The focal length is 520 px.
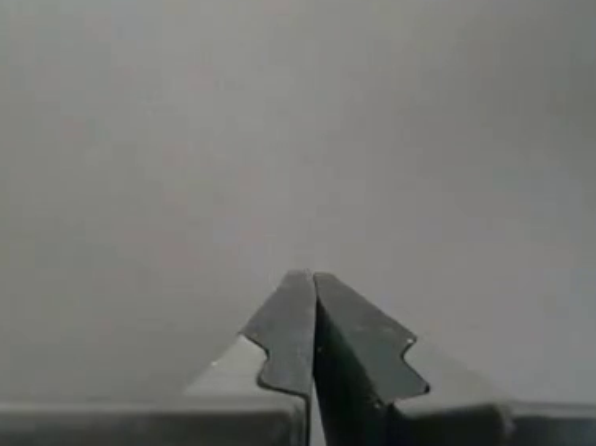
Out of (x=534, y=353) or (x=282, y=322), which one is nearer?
(x=282, y=322)

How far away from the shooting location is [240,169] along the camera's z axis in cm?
19.4

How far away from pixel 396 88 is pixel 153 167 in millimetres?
103

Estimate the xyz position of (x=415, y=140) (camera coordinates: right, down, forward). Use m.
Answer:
(0.046, -0.033, 0.205)

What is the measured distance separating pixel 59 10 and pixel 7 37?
0.024 m

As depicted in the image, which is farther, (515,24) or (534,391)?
(515,24)

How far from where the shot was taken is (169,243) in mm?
183

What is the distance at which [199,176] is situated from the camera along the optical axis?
0.630ft

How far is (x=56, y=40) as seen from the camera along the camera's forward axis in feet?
0.671

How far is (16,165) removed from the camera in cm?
18.6

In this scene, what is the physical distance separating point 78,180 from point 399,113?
0.419 feet

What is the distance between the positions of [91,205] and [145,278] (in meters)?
0.035

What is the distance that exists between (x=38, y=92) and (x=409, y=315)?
0.165m

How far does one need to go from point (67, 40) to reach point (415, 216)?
158mm

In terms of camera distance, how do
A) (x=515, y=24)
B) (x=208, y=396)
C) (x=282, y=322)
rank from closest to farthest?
(x=208, y=396)
(x=282, y=322)
(x=515, y=24)

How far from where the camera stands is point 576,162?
8.22 inches

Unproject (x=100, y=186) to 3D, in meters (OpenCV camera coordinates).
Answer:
(-0.074, -0.014, 0.187)

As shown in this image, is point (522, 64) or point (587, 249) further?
point (522, 64)

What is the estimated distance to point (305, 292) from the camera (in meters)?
0.090

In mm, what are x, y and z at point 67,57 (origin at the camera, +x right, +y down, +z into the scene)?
(-95, -68, 202)

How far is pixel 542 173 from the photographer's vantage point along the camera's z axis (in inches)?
8.10

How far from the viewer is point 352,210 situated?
0.634 ft

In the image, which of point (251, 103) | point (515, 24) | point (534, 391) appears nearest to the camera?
point (534, 391)
